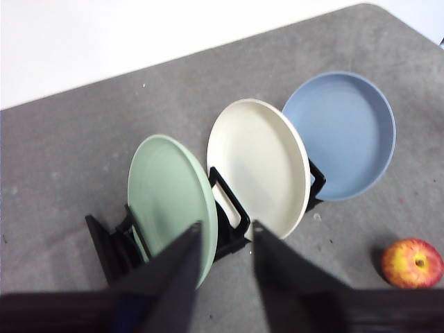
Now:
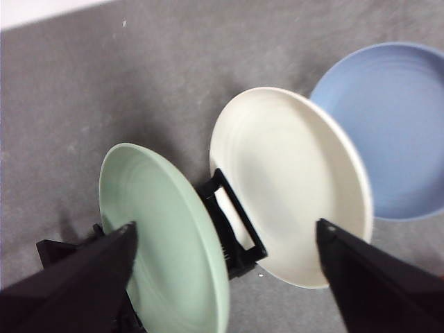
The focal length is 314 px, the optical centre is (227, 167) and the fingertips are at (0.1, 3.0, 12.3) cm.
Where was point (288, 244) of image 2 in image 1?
[265, 215]
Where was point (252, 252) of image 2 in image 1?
[240, 227]
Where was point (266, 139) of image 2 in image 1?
[245, 142]
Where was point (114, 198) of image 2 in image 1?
[138, 191]
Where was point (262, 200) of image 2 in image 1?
[245, 186]
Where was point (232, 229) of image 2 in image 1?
[226, 217]
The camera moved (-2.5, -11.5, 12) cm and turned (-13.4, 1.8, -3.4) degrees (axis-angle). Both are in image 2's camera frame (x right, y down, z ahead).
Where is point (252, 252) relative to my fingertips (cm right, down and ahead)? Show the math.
In image 1: (240, 227)
Lens distortion: small
With the camera's turn undone = (240, 227) rotated by (13.4, -1.8, 3.4) degrees = (229, 153)
Disparity in y = 153 - 252 = -99 px
Pixels from centre = 153 - 167 = -14 px
Depth = (focal length * move down - pixels from centre * move ahead) / disparity = (314 * (-11.5) - (-14) * 12) / (-99) = (-3611 - (-168)) / (-99) = -3443 / (-99) = 34.8 cm
Right of the camera = (x - centre x) * depth / focal length = (252 - 227) * 34.8 / 314 = 2.8 cm
Down from the camera = (y - centre y) * depth / focal length = (252 - 167) * 34.8 / 314 = 9.4 cm
Offset = (right, down, depth) - fingertips = (2.8, 9.4, 34.8) - (0.1, 3.0, 12.3) = (2.7, 6.4, 22.5) cm
Between the fingers? no
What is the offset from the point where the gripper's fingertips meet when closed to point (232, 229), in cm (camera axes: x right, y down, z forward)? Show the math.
In image 1: (226, 217)
Lens distortion: small
With the camera's turn undone = (226, 217) rotated by (13.4, -1.8, 3.4) degrees = (215, 143)
Disparity in y = 143 - 229 = -86 px
Pixels from centre = 143 - 167 = -24 px
Depth = (focal length * move down - pixels from centre * move ahead) / disparity = (314 * (-11.5) - (-24) * 12) / (-86) = (-3611 - (-288)) / (-86) = -3323 / (-86) = 38.6 cm
Right of the camera = (x - centre x) * depth / focal length = (232 - 227) * 38.6 / 314 = 0.6 cm
Down from the camera = (y - centre y) * depth / focal length = (229 - 167) * 38.6 / 314 = 7.6 cm
Offset = (right, down, depth) - fingertips = (0.6, 7.6, 38.6) - (0.1, 3.0, 12.3) = (0.5, 4.6, 26.3) cm
Between the fingers? no
